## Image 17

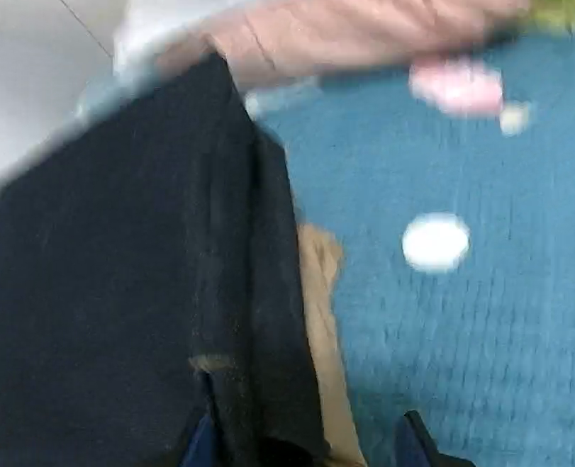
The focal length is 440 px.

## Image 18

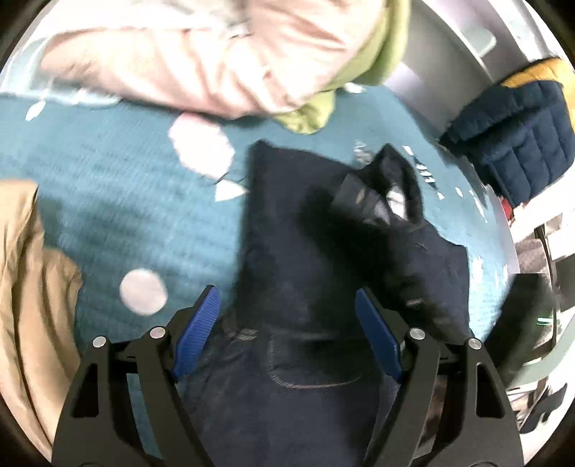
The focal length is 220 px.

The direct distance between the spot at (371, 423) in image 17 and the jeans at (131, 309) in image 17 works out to 13.9 cm.
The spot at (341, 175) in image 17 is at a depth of 35.8 cm.
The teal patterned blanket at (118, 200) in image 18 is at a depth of 16.2 cm.
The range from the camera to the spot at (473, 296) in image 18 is 38.8 cm.
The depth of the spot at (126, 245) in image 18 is 15.4 cm.
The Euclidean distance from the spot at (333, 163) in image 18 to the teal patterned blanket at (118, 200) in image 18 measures 27.2 cm.
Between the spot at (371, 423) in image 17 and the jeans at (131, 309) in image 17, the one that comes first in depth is the jeans at (131, 309) in image 17.
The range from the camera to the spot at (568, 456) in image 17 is 15.5 cm.
